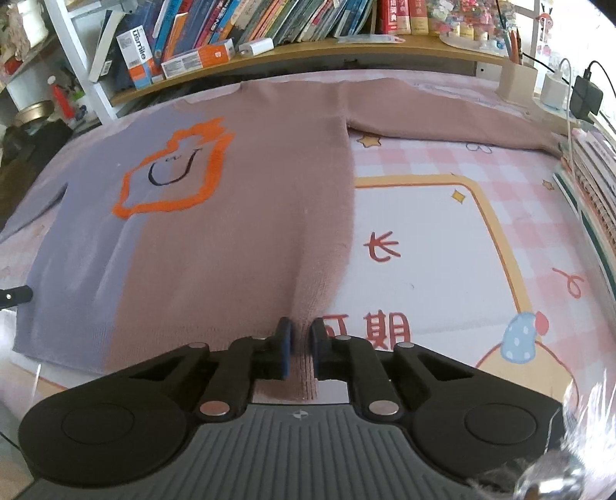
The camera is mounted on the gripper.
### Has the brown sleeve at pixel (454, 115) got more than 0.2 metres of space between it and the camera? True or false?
true

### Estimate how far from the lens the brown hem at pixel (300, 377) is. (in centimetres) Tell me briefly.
The brown hem at pixel (300, 377) sits 13.1 centimetres from the camera.

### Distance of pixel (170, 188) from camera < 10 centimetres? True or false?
false

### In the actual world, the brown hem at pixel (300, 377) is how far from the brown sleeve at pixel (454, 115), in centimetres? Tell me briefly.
Straight-line distance, the brown hem at pixel (300, 377) to the brown sleeve at pixel (454, 115): 32.9 centimetres.

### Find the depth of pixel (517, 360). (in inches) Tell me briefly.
Relative to the camera, pixel (517, 360) sits at a depth of 5.2 inches.

